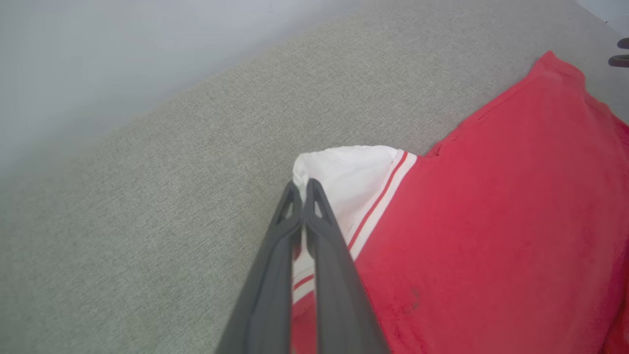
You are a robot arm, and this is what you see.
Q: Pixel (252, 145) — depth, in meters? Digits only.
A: 0.229
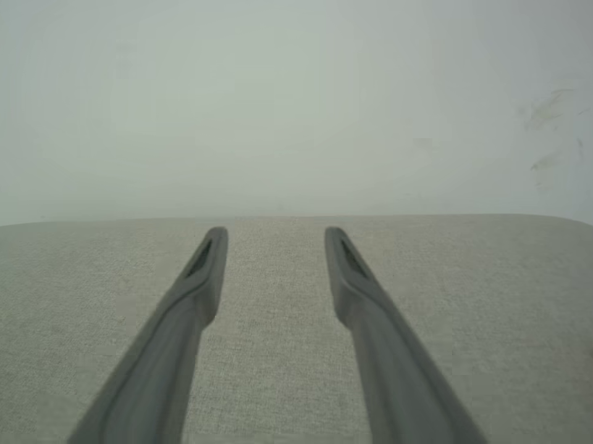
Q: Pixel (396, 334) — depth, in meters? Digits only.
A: 0.071
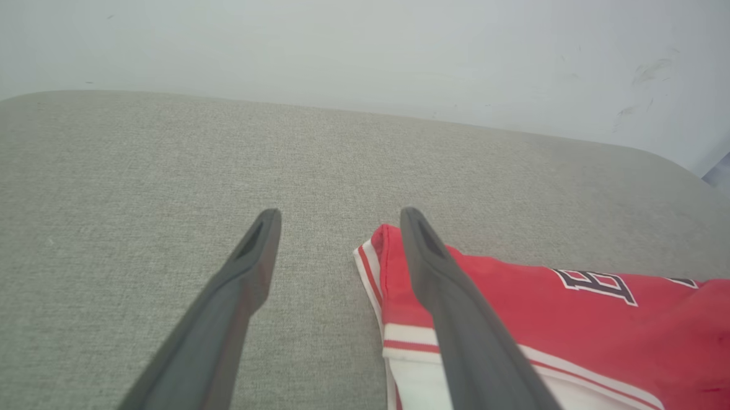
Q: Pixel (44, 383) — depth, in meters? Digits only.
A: 0.127
